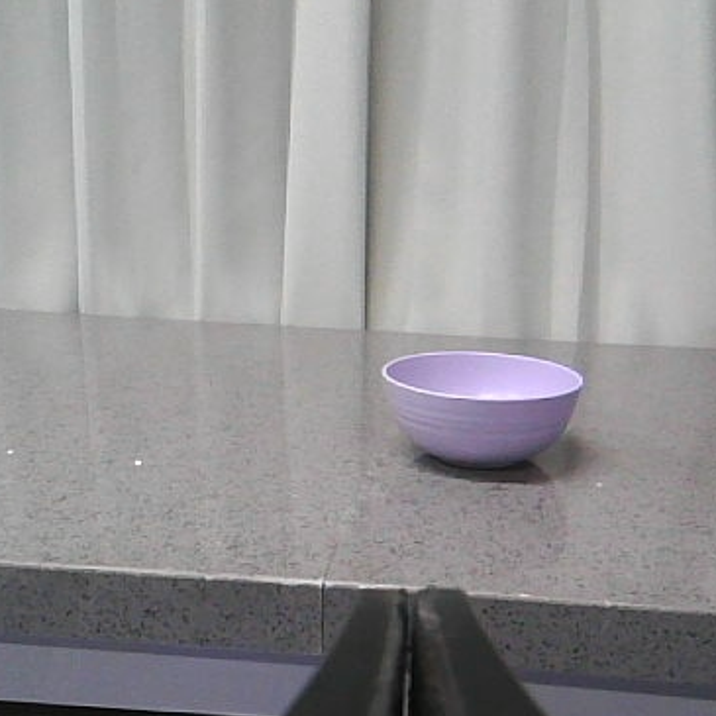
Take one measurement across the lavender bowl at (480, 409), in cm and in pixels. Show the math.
True span: about 11.1 cm
Opposite edges: (395, 409), (571, 409)
Span in pixels = 571 - 395 = 176 px
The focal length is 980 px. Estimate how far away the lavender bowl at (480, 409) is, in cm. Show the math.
Depth = focal length * true span / span in pixels = 980 * 11.1 / 176 = 61.8 cm
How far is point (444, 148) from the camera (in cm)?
104.6
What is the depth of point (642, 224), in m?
1.048
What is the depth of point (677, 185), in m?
1.028
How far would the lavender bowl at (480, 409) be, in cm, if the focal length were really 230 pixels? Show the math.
Depth = focal length * true span / span in pixels = 230 * 11.1 / 176 = 14.5 cm
